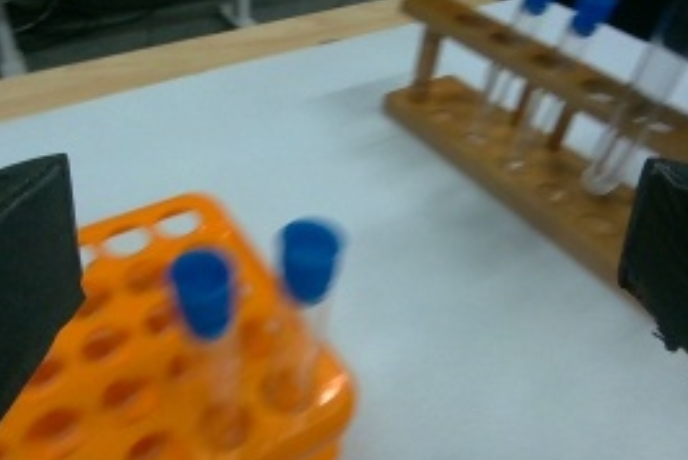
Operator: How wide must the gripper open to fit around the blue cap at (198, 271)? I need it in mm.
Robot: Roughly 12 millimeters.
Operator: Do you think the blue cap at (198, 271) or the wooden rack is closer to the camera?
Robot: The blue cap.
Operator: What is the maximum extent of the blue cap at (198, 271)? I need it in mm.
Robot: Roughly 21 millimeters.
